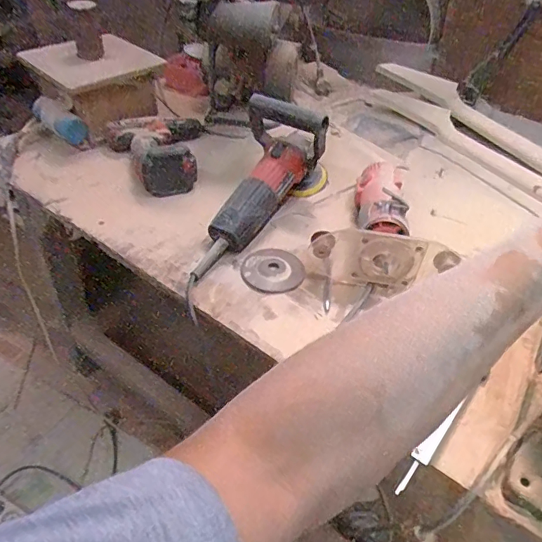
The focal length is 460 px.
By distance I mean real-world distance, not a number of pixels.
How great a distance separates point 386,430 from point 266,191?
481mm

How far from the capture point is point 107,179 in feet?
2.642

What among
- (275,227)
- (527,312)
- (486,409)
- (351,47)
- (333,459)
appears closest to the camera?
(333,459)

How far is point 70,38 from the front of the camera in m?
0.800

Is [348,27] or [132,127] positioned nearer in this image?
[132,127]

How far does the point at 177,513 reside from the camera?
0.643 ft

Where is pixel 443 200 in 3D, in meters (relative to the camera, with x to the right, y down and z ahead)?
(0.295, -0.120, 0.793)

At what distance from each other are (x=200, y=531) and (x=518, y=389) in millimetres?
463

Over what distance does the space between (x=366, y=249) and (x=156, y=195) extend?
1.165ft

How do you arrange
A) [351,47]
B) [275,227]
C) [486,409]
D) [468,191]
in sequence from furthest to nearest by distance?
[351,47] > [468,191] > [275,227] > [486,409]

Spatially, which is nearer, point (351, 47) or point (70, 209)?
point (70, 209)

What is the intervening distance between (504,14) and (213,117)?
23.94 inches

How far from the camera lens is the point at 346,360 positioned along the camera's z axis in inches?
9.31

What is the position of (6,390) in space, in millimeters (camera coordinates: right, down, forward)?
(-706, 319, 1239)

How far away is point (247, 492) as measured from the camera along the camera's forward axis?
212 mm

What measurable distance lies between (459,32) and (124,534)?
1.136 meters

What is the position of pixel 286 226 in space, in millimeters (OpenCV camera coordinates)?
(24, -69, 726)

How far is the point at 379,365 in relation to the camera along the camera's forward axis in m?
0.237

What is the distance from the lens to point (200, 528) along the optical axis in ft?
0.633

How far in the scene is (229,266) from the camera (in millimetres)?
649

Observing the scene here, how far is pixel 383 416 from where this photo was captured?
0.236 meters

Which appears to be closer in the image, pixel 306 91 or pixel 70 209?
pixel 70 209

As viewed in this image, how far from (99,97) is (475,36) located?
78.1 cm
